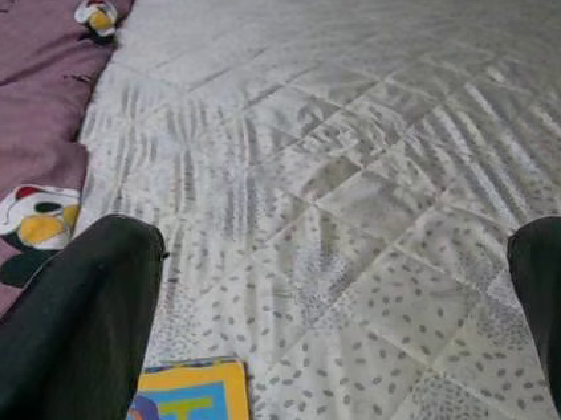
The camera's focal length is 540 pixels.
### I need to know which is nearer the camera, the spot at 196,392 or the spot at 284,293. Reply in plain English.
Of the spot at 196,392 and the spot at 284,293, the camera is closer to the spot at 196,392.

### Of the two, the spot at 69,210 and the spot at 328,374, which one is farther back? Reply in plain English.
Of the spot at 69,210 and the spot at 328,374, the camera is farther from the spot at 69,210.

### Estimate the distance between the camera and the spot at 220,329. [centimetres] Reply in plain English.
The range from the camera to the spot at 220,329 is 45.9 centimeters.

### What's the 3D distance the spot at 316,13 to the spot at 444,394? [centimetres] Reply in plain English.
The distance separating the spot at 316,13 and the spot at 444,394 is roughly 72.1 centimeters.

